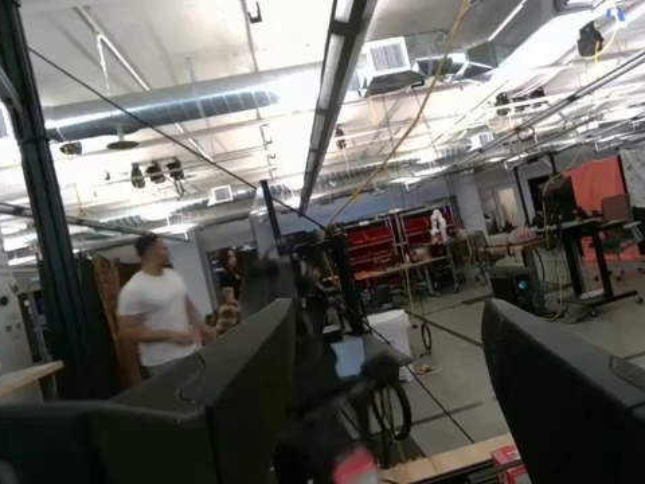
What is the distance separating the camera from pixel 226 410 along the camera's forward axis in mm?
64

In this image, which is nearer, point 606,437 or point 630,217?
point 606,437

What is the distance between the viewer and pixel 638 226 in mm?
5239

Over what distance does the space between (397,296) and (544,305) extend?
173.0 centimetres

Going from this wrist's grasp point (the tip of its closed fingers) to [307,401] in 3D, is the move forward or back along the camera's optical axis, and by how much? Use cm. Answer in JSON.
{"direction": "forward", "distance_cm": 36.0}

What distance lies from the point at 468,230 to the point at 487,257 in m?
0.412

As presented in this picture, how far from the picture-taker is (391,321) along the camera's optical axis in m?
4.197

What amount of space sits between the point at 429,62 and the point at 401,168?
1789mm

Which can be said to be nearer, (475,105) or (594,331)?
(594,331)

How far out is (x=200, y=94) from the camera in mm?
3528

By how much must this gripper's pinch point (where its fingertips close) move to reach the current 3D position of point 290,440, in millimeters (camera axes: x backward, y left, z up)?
(-351, 51, -189)

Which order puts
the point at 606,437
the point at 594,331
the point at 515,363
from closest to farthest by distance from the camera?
the point at 606,437 → the point at 515,363 → the point at 594,331

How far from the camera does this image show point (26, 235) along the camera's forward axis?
4.337 m

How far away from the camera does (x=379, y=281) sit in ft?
17.944

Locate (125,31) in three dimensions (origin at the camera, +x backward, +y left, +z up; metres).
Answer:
(-3.227, 1.410, 1.512)

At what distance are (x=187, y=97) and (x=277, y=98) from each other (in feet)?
2.310

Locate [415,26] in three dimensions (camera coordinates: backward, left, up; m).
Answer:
(-3.576, -0.779, 1.790)

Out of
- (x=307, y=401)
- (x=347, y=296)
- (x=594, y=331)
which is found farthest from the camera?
(x=594, y=331)

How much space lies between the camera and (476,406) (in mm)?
2958

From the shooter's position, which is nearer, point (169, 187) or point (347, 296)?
point (347, 296)

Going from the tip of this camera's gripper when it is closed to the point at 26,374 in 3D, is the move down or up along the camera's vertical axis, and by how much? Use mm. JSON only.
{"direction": "down", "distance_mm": 865}

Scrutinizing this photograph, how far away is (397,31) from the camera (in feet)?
11.808

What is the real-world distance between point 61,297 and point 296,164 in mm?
4467

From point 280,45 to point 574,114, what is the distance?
3673 millimetres

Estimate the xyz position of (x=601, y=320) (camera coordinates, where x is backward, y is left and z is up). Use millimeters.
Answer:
(-4066, -2735, -771)

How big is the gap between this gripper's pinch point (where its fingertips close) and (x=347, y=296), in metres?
1.636

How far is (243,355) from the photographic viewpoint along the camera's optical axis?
75 millimetres
